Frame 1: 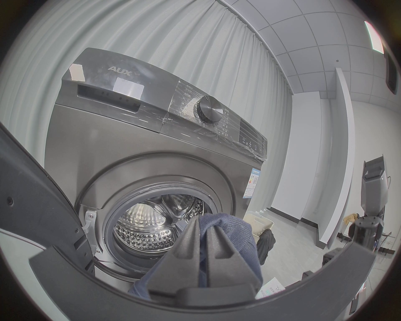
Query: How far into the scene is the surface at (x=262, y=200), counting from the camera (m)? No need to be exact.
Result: 1.7 m
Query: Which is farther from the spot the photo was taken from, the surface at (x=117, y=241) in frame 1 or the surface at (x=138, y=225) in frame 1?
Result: the surface at (x=138, y=225) in frame 1
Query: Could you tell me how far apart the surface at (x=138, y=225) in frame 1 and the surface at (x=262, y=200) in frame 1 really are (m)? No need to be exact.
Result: 1.9 m
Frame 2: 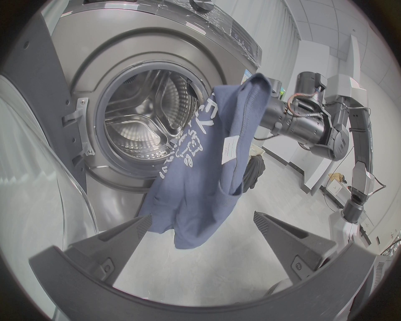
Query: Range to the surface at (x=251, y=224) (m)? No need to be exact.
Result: 0.6 m
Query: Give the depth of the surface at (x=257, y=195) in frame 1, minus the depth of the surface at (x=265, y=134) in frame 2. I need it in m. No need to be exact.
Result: -0.5 m
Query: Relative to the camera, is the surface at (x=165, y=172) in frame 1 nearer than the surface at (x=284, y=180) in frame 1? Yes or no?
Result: yes
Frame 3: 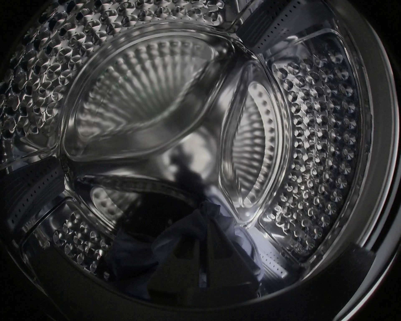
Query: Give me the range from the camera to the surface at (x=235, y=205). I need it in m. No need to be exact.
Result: 0.2 m
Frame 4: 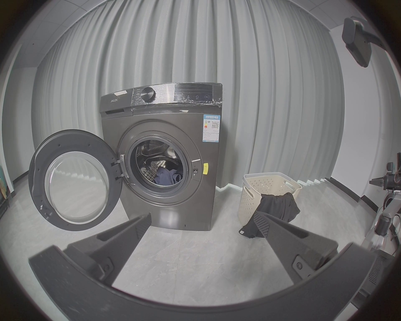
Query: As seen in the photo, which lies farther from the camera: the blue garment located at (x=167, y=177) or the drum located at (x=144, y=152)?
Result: the drum
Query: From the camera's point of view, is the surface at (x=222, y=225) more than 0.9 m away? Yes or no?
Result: no
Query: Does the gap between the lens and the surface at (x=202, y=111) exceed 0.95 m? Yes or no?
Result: no
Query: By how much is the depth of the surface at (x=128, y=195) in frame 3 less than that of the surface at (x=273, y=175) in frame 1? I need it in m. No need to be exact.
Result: 1.6 m
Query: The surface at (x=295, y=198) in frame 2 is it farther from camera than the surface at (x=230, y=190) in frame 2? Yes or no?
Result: yes
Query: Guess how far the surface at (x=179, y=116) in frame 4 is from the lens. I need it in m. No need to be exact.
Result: 0.4 m
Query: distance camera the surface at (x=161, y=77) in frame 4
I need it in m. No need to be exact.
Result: 0.8 m
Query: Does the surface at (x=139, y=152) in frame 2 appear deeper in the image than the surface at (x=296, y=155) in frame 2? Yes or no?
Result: no
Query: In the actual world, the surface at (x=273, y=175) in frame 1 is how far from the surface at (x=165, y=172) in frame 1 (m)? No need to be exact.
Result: 2.2 m
